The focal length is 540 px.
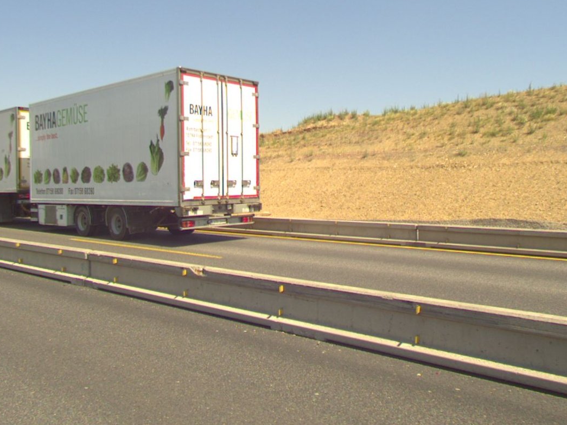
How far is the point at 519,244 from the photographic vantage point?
10.9 meters

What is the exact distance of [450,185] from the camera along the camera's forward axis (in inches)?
1518

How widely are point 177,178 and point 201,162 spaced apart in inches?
35.2

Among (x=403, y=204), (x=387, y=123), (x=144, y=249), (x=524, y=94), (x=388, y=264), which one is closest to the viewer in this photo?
(x=388, y=264)

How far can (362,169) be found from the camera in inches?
1801

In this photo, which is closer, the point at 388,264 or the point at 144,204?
the point at 388,264

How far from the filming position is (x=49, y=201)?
16.5m

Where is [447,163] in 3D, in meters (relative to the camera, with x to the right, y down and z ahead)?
(12.52, -3.66, 41.04)

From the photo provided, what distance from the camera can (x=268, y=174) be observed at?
13.3m

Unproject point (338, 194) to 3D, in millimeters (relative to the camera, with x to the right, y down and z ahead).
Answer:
(4486, -1437, 43708)

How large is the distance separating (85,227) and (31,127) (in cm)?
461

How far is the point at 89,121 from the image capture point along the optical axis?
48.4ft

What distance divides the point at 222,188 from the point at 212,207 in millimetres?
492

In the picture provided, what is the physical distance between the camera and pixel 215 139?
12.0 m

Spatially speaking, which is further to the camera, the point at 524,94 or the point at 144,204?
the point at 524,94

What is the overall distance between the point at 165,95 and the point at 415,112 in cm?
4760

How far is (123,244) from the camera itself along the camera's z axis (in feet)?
44.6

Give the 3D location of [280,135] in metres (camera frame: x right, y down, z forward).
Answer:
(-0.08, -1.89, 13.56)

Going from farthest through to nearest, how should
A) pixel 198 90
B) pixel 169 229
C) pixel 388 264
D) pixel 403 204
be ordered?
pixel 403 204
pixel 169 229
pixel 198 90
pixel 388 264

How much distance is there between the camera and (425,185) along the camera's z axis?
131 feet

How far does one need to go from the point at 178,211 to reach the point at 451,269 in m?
7.17

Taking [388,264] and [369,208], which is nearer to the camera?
[388,264]

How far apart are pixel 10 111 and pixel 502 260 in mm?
16207
